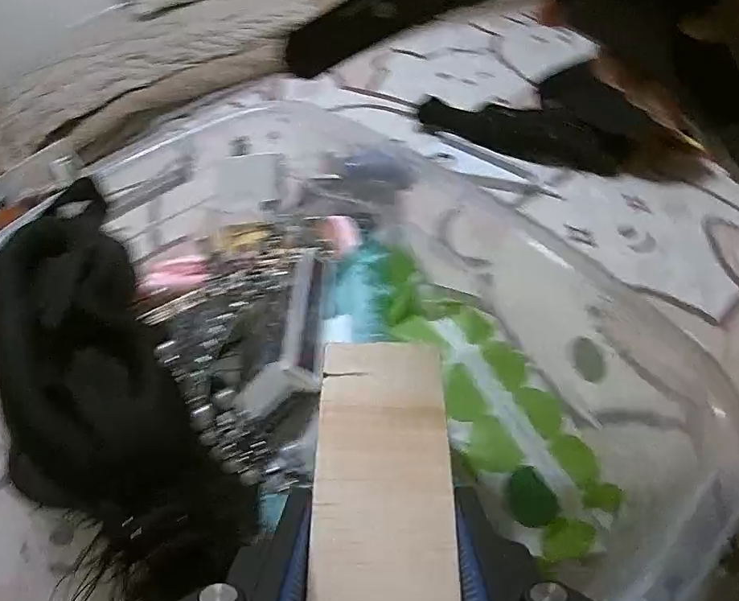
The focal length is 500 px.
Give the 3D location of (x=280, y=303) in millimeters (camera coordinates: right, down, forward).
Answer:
(-44, 1, 240)

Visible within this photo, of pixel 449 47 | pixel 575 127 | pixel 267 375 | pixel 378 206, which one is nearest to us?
pixel 267 375

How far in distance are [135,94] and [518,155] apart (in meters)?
0.639

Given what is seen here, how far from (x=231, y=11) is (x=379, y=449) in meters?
0.989

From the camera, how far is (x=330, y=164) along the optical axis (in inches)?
12.41

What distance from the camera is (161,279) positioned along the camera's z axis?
0.267 meters

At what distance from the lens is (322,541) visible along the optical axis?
0.311 ft

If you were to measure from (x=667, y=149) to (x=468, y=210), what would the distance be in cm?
51.8

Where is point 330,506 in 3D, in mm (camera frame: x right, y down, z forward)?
(-9, 45, 101)

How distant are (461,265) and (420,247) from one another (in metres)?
0.022

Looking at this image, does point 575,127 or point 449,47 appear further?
point 449,47

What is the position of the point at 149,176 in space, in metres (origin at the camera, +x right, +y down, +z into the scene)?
(-0.158, -0.094, 0.325)

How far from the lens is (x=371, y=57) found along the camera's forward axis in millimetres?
824

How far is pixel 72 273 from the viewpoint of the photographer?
0.227m

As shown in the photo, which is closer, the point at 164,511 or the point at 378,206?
the point at 164,511

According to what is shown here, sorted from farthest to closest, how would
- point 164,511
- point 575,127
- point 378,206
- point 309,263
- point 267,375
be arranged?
point 575,127
point 378,206
point 309,263
point 267,375
point 164,511

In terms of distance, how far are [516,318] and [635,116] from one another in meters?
0.433

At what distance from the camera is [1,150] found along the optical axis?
65.7 centimetres

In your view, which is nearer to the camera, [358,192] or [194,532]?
[194,532]

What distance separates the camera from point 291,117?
0.333m

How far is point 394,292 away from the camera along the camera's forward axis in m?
0.233

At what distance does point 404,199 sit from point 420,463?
182mm

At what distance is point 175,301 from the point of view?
10.25 inches
